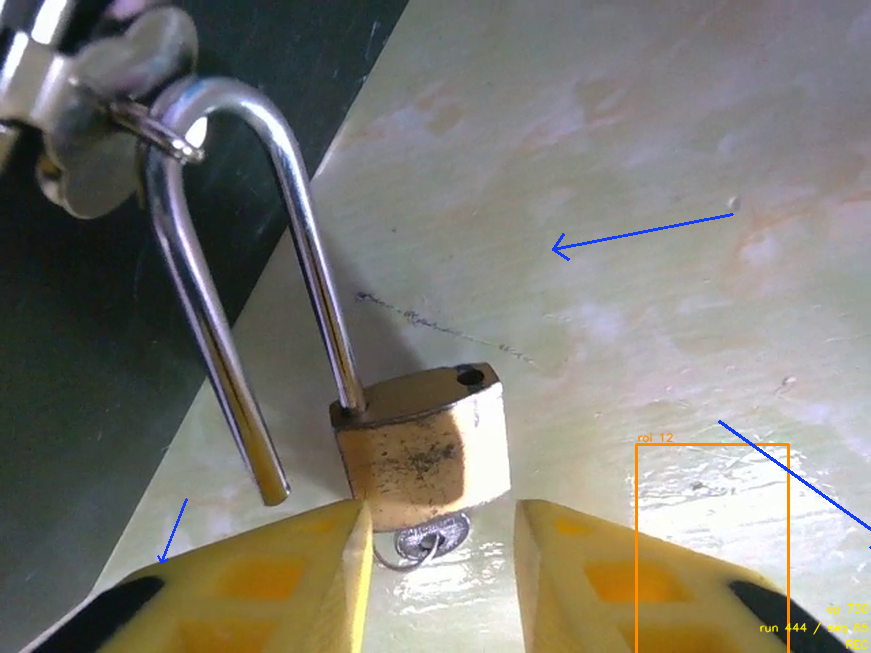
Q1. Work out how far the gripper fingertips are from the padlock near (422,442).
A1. 1.2 centimeters

